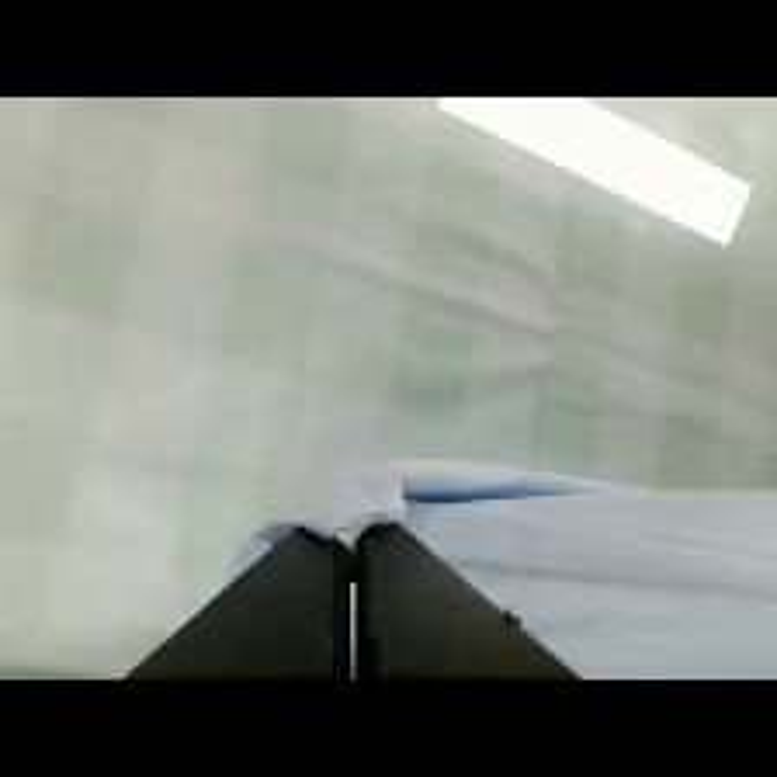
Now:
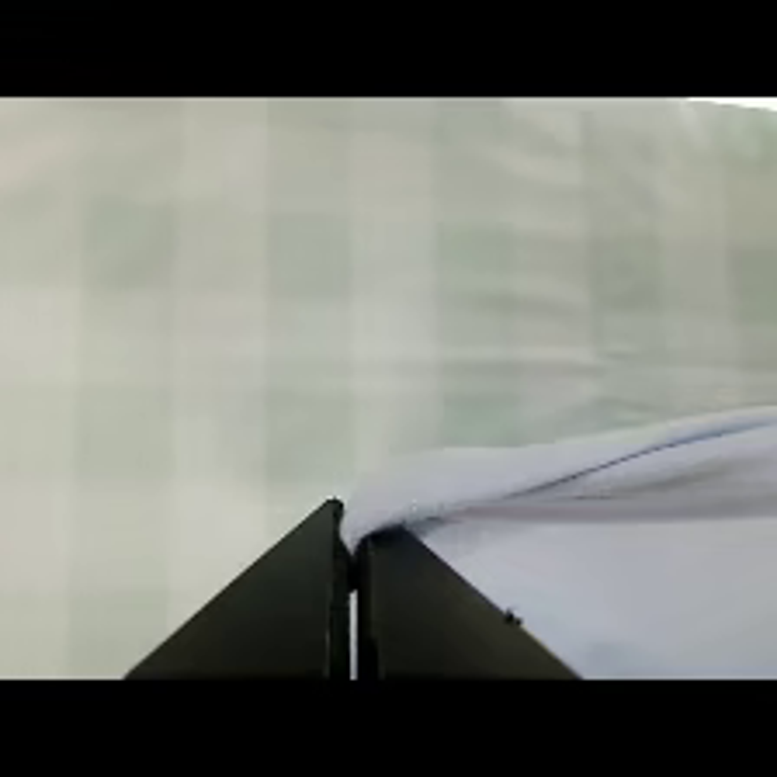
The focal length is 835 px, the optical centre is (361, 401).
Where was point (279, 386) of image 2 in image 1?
[250, 247]
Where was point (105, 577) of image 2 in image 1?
[25, 395]
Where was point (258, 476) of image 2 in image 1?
[210, 332]
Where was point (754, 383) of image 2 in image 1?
[681, 367]
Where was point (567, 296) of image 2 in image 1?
[538, 240]
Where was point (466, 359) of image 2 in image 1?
[436, 272]
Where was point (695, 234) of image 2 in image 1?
[658, 217]
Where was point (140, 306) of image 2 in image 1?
[123, 123]
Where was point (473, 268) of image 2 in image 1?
[459, 188]
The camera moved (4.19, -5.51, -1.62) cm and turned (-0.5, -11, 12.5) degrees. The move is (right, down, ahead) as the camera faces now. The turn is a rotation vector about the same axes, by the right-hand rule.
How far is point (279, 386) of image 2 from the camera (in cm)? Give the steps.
Same point in image 1: (250, 247)
Lens distortion: small
With the camera's turn undone = (250, 247) rotated by (0.5, 11, -12.5) degrees = (379, 251)
Shift in y = 251 - 386 = -135 px
Pixels from centre = 251 - 401 = -150 px
Depth = (focal length * move down - pixels from centre * move ahead) / shift = (835 * (-5.51) - (-150) * (-1.62)) / (-135) = (-4600.85 - 243) / (-135) = -4843.85 / (-135) = 35.9 cm
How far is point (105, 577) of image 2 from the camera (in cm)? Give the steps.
Same point in image 1: (25, 395)
Lens distortion: small
With the camera's turn undone = (25, 395) rotated by (0.5, 11, -12.5) degrees = (204, 440)
Shift in y = 440 - 577 = -137 px
Pixels from centre = 440 - 401 = 39 px
Depth = (focal length * move down - pixels from centre * move ahead) / shift = (835 * (-5.51) - 39 * (-1.62)) / (-137) = (-4600.85 - (-63.18)) / (-137) = -4537.67 / (-137) = 33.1 cm
